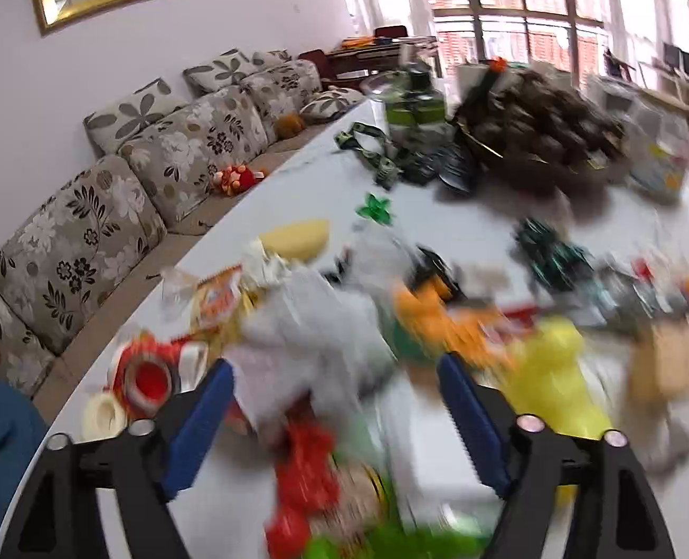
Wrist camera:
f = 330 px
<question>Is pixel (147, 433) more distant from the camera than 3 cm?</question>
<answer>Yep</answer>
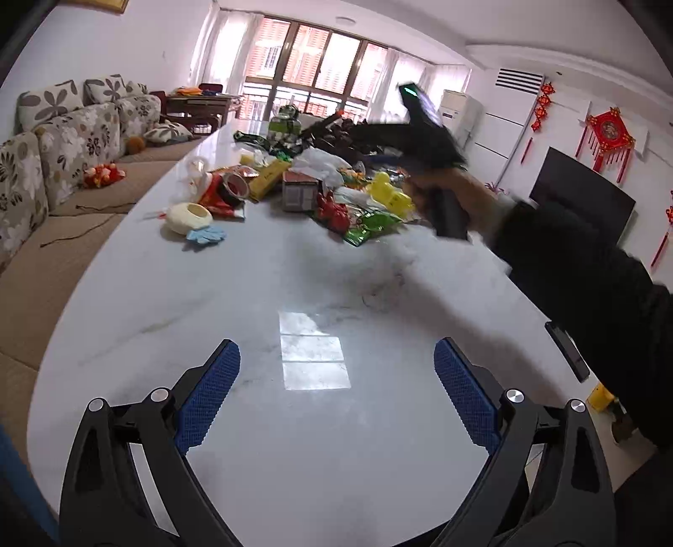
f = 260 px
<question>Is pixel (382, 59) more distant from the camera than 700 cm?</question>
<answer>Nope</answer>
